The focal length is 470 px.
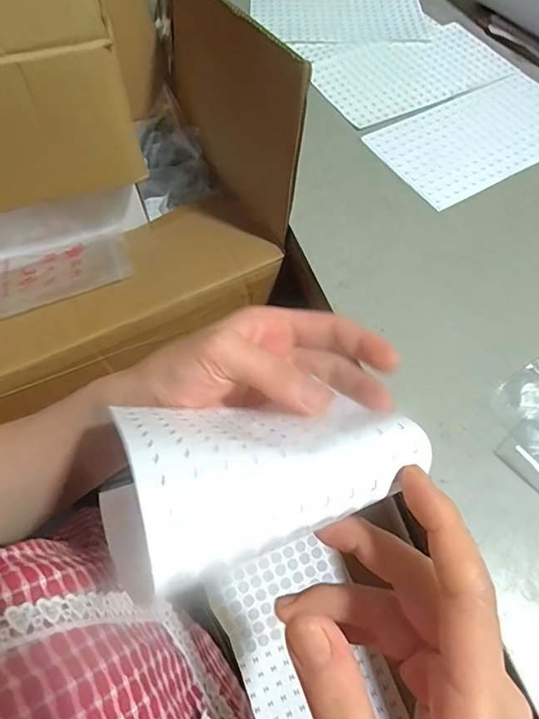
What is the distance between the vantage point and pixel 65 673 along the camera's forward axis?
18.7 cm

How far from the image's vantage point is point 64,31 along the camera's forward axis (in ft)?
1.108

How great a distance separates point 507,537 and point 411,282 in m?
0.210

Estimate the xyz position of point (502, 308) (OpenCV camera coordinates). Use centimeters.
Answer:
(19.5, -4.3, 39.5)

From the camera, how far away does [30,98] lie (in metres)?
0.370

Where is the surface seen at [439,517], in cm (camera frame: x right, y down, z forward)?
(6.6, 6.1, 18.6)

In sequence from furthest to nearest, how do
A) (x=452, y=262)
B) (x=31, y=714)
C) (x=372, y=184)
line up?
1. (x=372, y=184)
2. (x=452, y=262)
3. (x=31, y=714)

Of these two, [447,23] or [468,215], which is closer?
[468,215]

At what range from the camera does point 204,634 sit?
306mm

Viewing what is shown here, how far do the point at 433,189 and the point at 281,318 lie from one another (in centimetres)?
27.3

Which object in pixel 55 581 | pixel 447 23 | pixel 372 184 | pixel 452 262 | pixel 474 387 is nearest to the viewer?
pixel 55 581

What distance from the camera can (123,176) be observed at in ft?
1.465

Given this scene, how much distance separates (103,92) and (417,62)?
38.7 centimetres

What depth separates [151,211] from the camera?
603 millimetres

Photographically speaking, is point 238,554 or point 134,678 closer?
point 238,554

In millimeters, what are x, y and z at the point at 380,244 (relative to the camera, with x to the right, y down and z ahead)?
(103, -107, 434)

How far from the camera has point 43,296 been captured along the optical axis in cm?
47.8

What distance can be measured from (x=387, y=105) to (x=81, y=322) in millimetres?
409

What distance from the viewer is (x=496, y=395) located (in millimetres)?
355

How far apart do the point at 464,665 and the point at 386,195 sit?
15.80 inches

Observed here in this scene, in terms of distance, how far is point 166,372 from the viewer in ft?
0.851

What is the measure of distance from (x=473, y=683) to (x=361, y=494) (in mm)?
71

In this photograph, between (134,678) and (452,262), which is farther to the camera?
(452,262)
